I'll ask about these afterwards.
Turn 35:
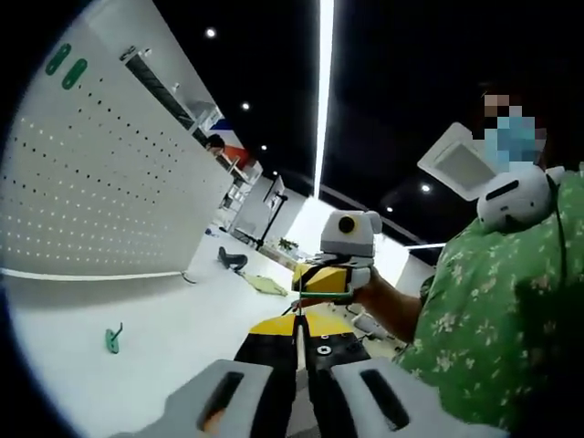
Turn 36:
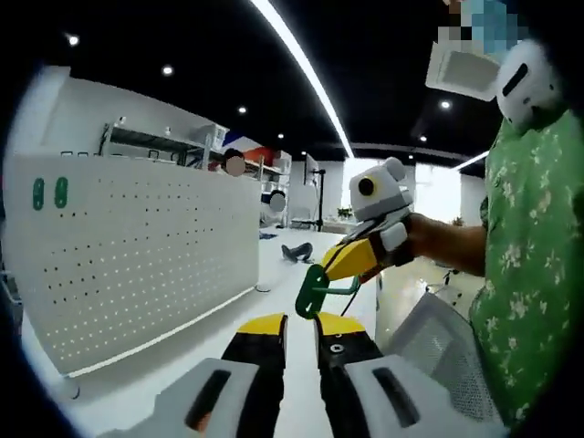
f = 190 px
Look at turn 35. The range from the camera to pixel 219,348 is thirty-three centimetres.
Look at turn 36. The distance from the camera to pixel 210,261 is forty-five centimetres.
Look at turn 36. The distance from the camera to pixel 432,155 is four hundred twenty-two centimetres.
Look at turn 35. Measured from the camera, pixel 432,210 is three hundred thirty-two centimetres away.
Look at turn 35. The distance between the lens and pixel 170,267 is forty-eight centimetres.
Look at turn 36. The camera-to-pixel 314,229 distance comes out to two hundred thirty-six centimetres.
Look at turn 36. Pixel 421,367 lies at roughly nineteen centimetres from the camera.
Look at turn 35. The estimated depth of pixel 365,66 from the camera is one hundred forty-seven centimetres.
